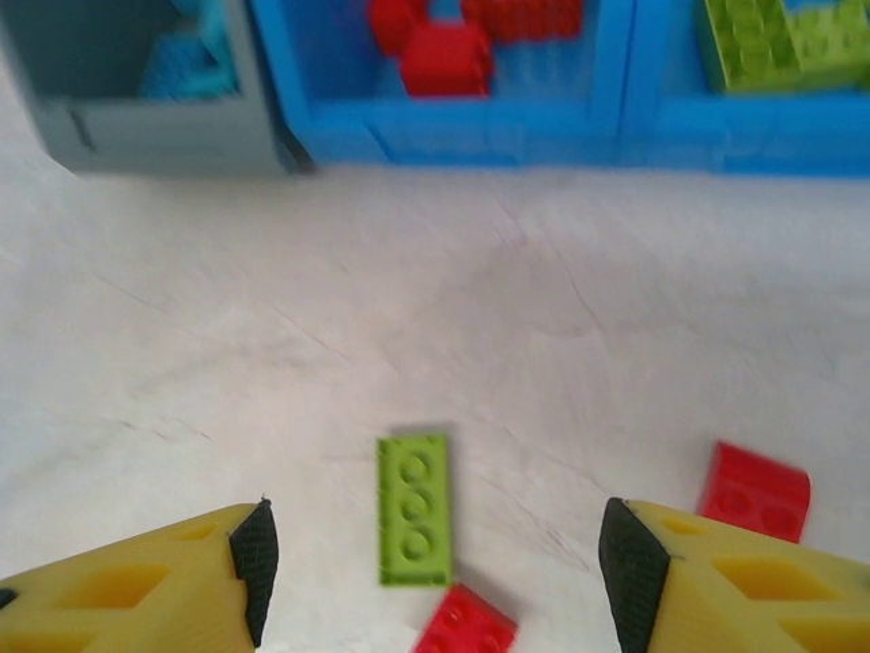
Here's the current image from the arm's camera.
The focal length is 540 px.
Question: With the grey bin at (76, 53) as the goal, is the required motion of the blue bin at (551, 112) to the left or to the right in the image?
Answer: left

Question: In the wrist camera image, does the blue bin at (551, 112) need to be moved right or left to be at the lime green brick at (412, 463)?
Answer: left

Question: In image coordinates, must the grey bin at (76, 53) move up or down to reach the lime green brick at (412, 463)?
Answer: down

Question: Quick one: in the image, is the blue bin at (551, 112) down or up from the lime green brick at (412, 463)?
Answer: up

